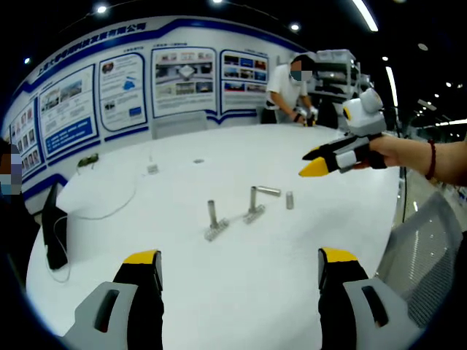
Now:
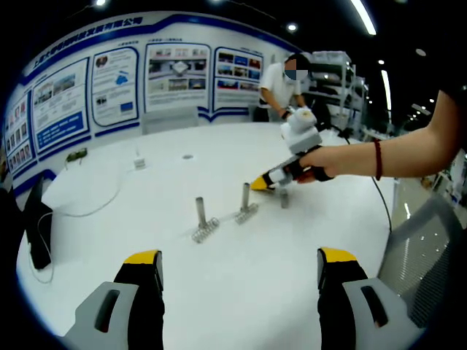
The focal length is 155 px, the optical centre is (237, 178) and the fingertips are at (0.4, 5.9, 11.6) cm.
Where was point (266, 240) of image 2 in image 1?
[272, 238]
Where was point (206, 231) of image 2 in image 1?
[217, 230]
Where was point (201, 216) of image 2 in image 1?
[212, 217]
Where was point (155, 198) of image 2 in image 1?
[168, 201]
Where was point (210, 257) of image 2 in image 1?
[220, 254]
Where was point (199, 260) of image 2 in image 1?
[210, 257]
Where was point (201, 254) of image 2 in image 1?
[211, 252]
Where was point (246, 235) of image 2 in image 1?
[254, 235]
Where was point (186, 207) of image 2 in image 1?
[197, 209]
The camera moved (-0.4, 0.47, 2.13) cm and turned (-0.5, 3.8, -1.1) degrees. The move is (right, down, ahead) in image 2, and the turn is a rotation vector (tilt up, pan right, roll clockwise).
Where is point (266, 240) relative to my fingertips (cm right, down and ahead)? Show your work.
Match in image 1: (272, 238)
Lens distortion: small
Corrected for the turn = (272, 238) rotated by (0.5, -3.8, 1.1) degrees = (260, 236)
Parallax in x = 260 - 266 = -6 px, too small to triangulate
Estimated depth: about 22.9 cm
Right of the camera: about 4.7 cm
Down from the camera: about 9.7 cm
From the fingertips = (right, down, depth) - fingertips = (4.7, 9.7, 22.9) - (0.4, 5.9, 11.6) = (4.3, 3.8, 11.3) cm
Is that point where the fingertips would close? no
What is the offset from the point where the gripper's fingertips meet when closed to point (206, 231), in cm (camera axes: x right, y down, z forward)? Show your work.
Match in image 1: (217, 230)
Lens distortion: small
Corrected for the turn = (217, 230) rotated by (0.5, -3.8, 1.1) degrees = (206, 229)
Parallax in y = 229 - 231 = -2 px, too small to triangulate
Estimated depth: about 23.9 cm
Right of the camera: about -5.0 cm
Down from the camera: about 8.5 cm
From the fingertips = (right, down, depth) - fingertips = (-5.0, 8.5, 23.9) - (0.4, 5.9, 11.6) = (-5.4, 2.6, 12.3) cm
Is that point where the fingertips would close? no
